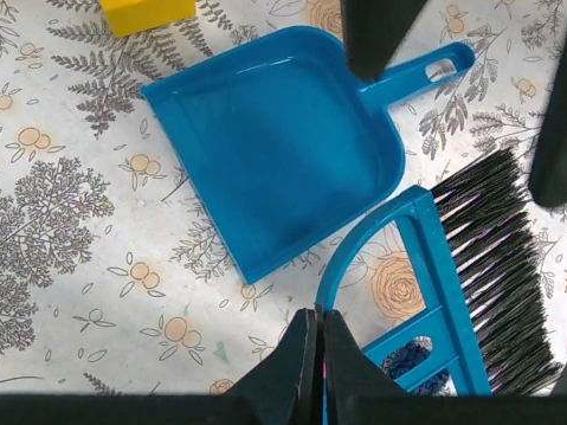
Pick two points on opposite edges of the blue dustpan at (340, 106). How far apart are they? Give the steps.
Actual size ~ 18.1 cm
Edges: (195, 186), (458, 42)
Size in pixels = sqrt((458 - 195)**2 + (186 - 42)**2) = 300 px
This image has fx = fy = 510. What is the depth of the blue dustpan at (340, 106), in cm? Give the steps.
Distance = focal length * actual size / size in pixels = 510 * 18.1 / 300 = 30.8 cm
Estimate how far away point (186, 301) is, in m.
0.27
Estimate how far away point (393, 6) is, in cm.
16.9
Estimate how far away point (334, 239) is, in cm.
29.4
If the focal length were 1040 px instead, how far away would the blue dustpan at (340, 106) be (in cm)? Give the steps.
Distance = focal length * actual size / size in pixels = 1040 * 18.1 / 300 = 62.7 cm
